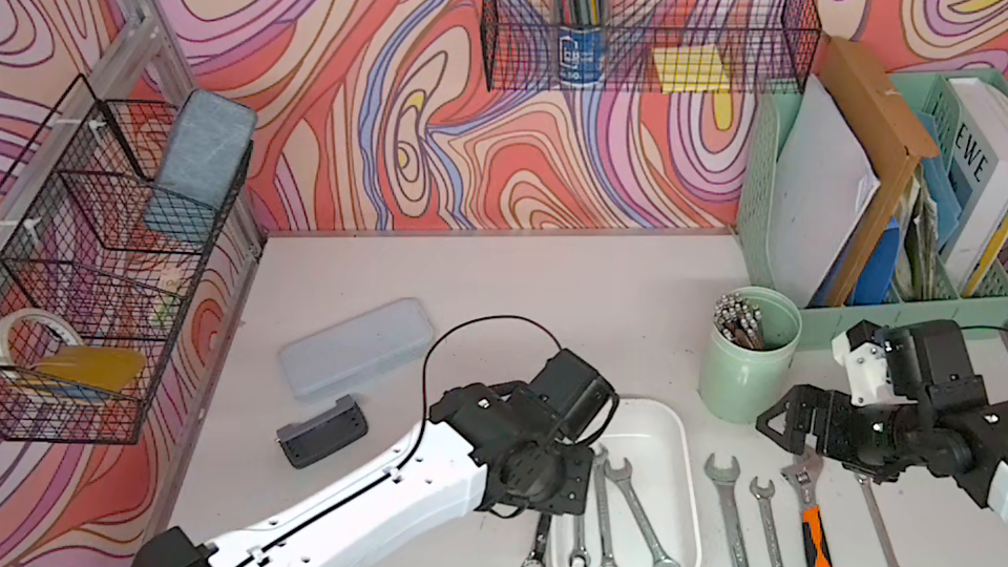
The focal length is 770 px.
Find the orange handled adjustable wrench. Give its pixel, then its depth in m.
(816, 542), 0.897 m
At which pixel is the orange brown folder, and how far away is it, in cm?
(889, 142), 86.7 cm
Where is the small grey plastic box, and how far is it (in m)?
(301, 442), 0.961 m
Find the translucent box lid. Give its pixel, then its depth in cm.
(355, 349), 111.7 cm
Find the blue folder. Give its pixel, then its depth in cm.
(875, 278), 102.0 cm
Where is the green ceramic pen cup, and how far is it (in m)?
(748, 364), 0.936 m
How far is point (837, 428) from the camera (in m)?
0.729
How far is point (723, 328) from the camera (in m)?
0.900
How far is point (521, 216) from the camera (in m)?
1.242
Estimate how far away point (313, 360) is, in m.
1.067
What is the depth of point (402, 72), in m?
1.049
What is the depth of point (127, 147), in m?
0.872
